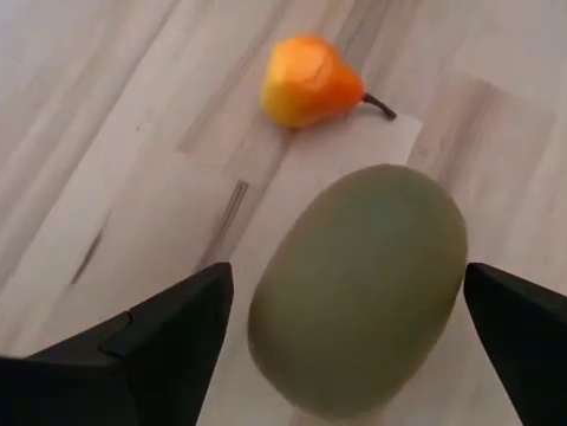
what is distance of the point at (203, 179) to the camera
A: 2.7 inches B: 1.3 inches C: 5.6 inches D: 0.6 inches
C
Given 4 inches, is the point at (23, 39) nearer the camera than that?
A: No B: Yes
A
What distance is there between the point at (92, 47) and the point at (558, 97)?
A: 3.8 inches B: 1.1 inches C: 2.0 inches D: 7.2 inches
D
From the camera, how far is the point at (102, 305)?
A: 5.3 inches B: 7.9 inches
A
depth check: the point at (92, 47) vs the point at (564, 284), which is farther
A: the point at (92, 47) B: the point at (564, 284)
A
how far away is the point at (130, 281) from the camera in this shot
A: 19.1 inches B: 5.4 inches C: 8.2 inches D: 12.5 inches
B
Give me the depth of the point at (558, 97).
A: 1.6 inches B: 5.4 inches C: 9.8 inches D: 3.0 inches
B
